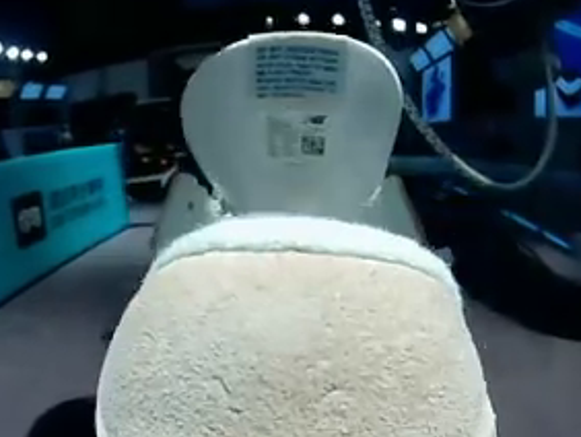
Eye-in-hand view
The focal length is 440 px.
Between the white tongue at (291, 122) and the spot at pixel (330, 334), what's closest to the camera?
Closer: the spot at pixel (330, 334)

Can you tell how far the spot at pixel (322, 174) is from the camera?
The spot at pixel (322, 174) sits about 16.2 cm away.

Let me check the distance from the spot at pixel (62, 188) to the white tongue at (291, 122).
It comes to 43.8 cm.

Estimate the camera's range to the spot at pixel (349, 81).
Roughly 14.9 cm.

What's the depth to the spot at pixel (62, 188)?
Depth: 49.1 cm.

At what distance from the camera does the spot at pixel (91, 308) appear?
About 34.7 cm from the camera.

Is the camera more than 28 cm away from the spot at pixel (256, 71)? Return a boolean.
False

